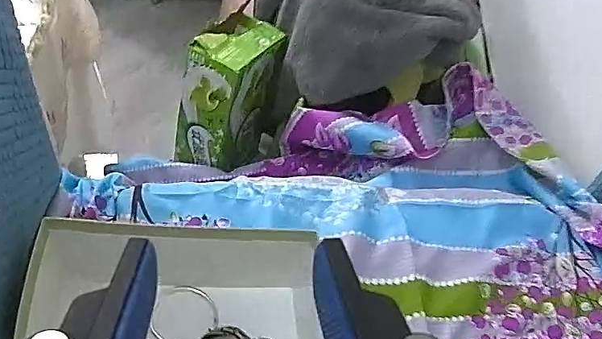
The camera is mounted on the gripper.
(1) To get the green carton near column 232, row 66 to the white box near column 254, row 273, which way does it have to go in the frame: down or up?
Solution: down
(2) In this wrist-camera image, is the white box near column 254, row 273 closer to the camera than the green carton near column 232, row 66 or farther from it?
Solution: closer
